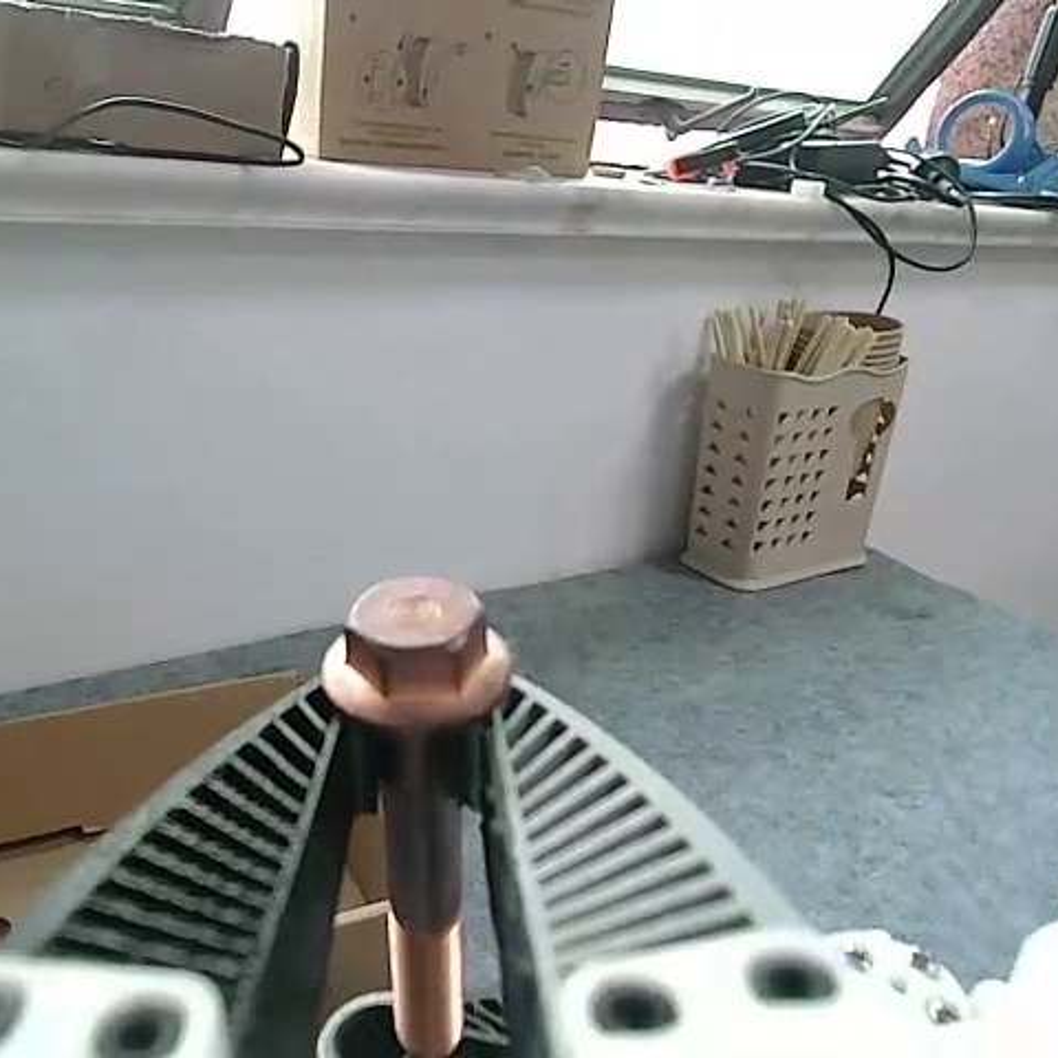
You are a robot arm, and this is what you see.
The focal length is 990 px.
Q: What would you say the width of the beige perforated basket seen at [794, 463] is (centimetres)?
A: It measures about 14 cm.
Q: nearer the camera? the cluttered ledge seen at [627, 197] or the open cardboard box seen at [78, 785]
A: The open cardboard box is the nearer one.
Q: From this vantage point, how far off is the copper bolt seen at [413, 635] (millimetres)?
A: Its depth is about 109 mm.
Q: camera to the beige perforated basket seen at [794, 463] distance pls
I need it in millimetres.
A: That's 690 mm.
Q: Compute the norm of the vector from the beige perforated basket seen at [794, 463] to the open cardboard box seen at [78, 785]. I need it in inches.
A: The distance is about 20 in.
